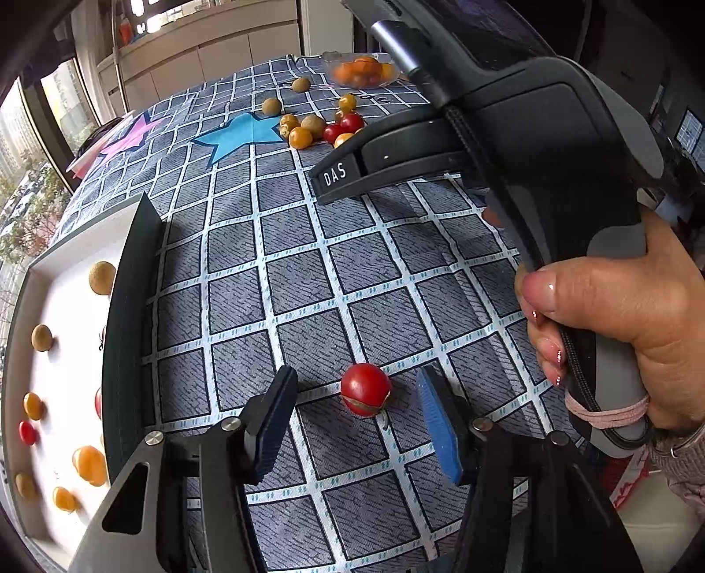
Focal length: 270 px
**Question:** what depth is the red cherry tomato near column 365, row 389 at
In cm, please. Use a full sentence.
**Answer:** Judging by eye, the red cherry tomato near column 365, row 389 is 10.6cm from the camera.

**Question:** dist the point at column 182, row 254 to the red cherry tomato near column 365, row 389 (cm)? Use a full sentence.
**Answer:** The 3D distance between the point at column 182, row 254 and the red cherry tomato near column 365, row 389 comes to 15.6cm.

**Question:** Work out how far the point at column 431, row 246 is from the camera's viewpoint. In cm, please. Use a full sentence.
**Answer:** Judging by eye, the point at column 431, row 246 is 16.3cm from the camera.

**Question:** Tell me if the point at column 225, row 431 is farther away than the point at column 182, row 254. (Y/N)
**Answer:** N

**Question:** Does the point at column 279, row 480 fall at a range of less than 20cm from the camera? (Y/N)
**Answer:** Y

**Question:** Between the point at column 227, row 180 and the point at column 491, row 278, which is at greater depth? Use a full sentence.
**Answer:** As for the point at column 227, row 180 and the point at column 491, row 278, the farther away is the point at column 227, row 180.

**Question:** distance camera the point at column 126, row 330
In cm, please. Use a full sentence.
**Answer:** The camera is separated from the point at column 126, row 330 by 12.3cm.

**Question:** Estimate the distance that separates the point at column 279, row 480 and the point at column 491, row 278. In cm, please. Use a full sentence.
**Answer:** The distance of the point at column 279, row 480 from the point at column 491, row 278 is about 16.1cm.

